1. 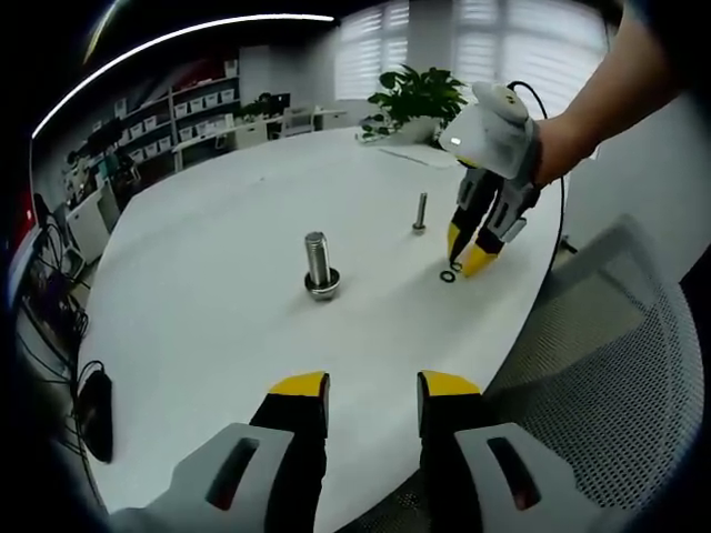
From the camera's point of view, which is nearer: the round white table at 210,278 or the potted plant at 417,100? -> the round white table
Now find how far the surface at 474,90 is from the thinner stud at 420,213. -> 7.8 in
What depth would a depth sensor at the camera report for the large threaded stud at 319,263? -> 8.5 in
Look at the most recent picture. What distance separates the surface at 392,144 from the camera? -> 31.6 in
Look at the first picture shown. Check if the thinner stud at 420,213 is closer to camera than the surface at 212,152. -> yep
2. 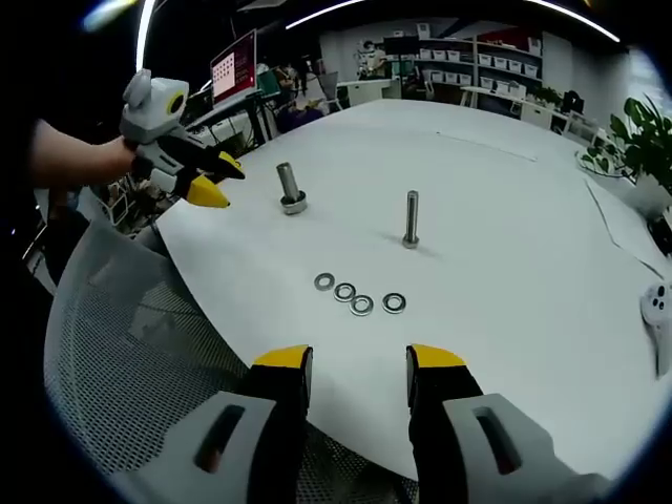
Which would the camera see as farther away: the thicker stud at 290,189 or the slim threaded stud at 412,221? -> the thicker stud
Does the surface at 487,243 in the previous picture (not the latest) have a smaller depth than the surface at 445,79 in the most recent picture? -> yep
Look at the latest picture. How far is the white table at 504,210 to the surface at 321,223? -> 9.7 in
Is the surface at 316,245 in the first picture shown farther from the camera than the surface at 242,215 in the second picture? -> nope
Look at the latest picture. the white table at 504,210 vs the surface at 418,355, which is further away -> the white table at 504,210
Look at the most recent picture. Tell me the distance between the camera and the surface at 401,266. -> 8.2 in
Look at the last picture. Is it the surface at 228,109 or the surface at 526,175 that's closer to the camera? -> the surface at 526,175
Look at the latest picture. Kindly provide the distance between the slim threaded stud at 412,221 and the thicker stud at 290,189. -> 6.5 in
